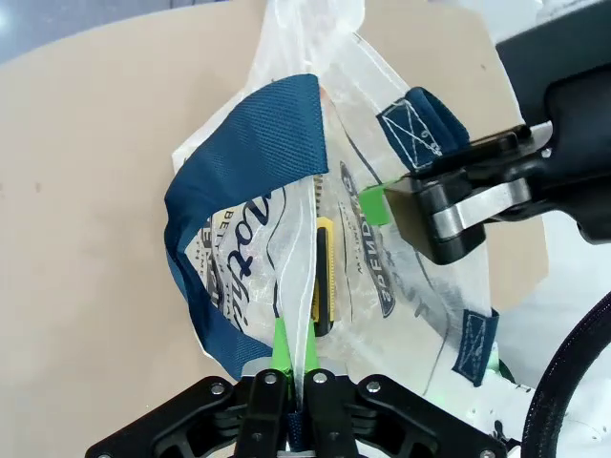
[request] Any idea how far point <573, 314> is from point <143, 100>?
(a) 107.0 centimeters
(b) 67.1 centimeters
[reply] a
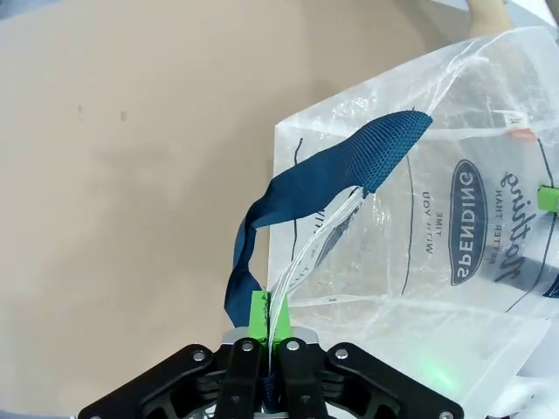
[request] Any idea how far point <307, 394> is from point <351, 39>?
(a) 46.0 centimeters
(b) 98.6 centimeters
[reply] a
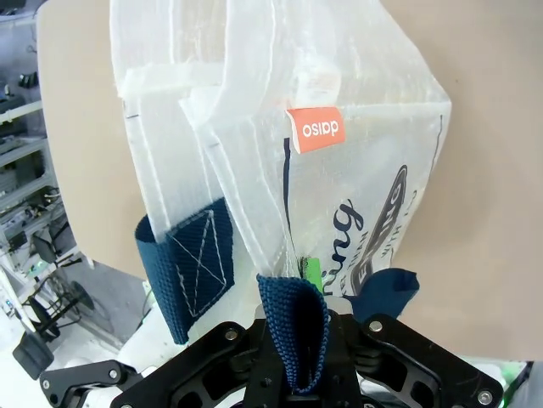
[request] Any idea how far point <318, 366> is from point <143, 388>?
(a) 7.9 centimeters
(b) 12.2 centimeters
(c) 18.8 centimeters
(d) 5.1 centimeters
[reply] d
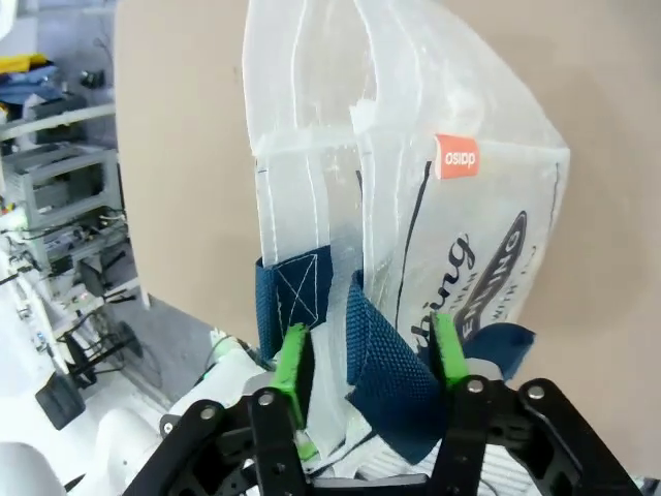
[request] Any idea how far point <612, 199> is from point <49, 373>?
(a) 173.3 centimeters
(b) 97.1 centimeters
(c) 54.4 centimeters
(d) 309.2 centimeters
[reply] d
